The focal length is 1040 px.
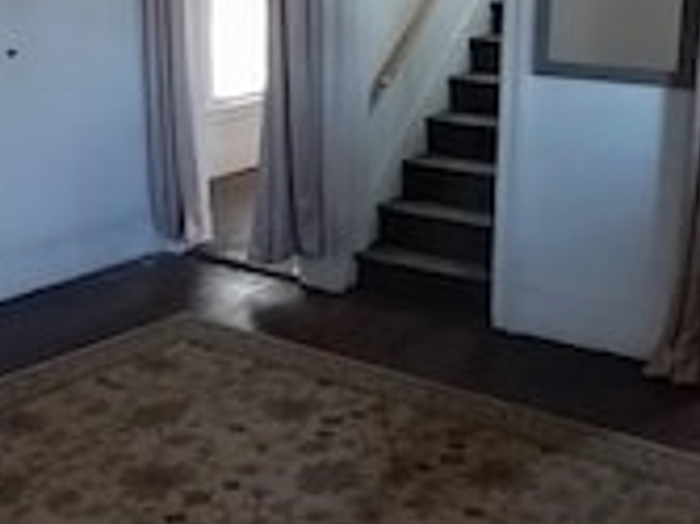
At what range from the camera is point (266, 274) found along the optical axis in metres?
5.07

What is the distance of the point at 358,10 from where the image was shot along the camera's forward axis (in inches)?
175

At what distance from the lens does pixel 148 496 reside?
10.1ft

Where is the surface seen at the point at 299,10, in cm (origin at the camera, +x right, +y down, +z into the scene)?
(-22, -112, 450)

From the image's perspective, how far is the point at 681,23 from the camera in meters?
3.66

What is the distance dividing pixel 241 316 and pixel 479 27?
2097 millimetres

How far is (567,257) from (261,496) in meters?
1.71

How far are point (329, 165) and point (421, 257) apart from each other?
0.61 m

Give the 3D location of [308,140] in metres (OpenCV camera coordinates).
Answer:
(-0.19, -0.57, 4.71)

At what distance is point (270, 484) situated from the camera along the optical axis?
3142 mm

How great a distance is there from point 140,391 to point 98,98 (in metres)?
1.78

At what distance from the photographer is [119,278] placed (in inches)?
197

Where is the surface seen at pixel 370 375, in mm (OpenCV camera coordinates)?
(75, 403, 3904)

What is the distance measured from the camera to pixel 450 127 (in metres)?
5.10

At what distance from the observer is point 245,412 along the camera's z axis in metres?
3.60

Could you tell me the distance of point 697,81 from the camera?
3580 millimetres
